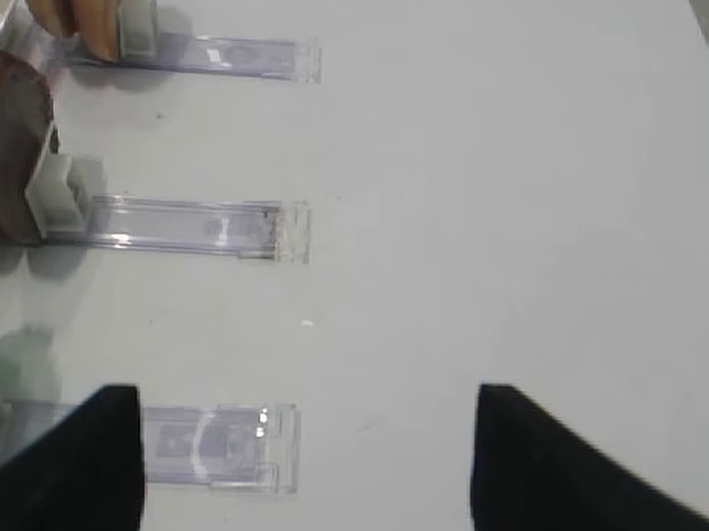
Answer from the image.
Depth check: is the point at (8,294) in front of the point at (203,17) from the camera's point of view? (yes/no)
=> yes
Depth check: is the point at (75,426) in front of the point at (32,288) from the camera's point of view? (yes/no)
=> yes
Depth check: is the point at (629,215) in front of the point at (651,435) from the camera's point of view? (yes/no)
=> no
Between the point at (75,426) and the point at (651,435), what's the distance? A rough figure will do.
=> 31 cm
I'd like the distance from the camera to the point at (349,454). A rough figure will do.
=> 32 cm
